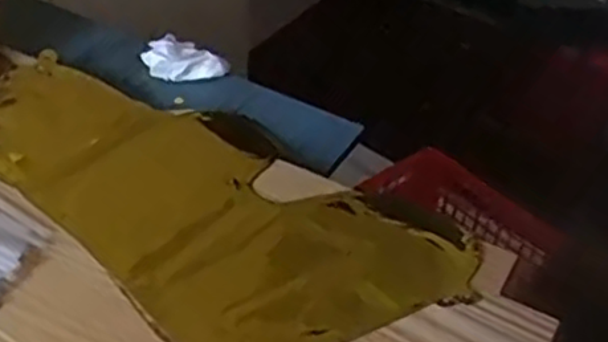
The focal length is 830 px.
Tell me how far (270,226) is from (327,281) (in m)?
0.060

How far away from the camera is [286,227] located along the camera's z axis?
0.590 metres

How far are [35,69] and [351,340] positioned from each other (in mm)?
382

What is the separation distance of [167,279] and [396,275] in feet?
0.512

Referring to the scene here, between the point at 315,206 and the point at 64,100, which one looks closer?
the point at 315,206

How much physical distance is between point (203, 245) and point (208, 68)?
0.743ft

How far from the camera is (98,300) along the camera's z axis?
1.768ft

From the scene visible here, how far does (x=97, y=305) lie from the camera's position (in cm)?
53.5

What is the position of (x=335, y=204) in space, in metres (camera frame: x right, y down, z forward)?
(0.024, 0.025, 0.605)

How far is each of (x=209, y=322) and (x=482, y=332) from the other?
178 mm

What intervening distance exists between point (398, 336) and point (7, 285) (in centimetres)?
25.4

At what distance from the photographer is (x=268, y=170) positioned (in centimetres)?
64.3

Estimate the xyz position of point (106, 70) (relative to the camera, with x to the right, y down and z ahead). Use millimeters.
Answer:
(-176, -90, 746)

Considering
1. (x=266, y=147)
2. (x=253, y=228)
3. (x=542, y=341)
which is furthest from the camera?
(x=266, y=147)

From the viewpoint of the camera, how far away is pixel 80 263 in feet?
1.850

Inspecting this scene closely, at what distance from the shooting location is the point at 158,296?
0.548m

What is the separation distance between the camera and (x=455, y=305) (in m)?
0.549

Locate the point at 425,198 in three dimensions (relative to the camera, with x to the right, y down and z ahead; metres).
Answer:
(0.172, 0.038, 1.156)

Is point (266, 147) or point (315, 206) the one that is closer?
point (315, 206)

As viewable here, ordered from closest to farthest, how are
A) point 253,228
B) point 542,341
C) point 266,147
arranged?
1. point 542,341
2. point 253,228
3. point 266,147

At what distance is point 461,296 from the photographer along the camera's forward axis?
56.0 cm

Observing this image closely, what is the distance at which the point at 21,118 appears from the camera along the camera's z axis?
2.239 feet
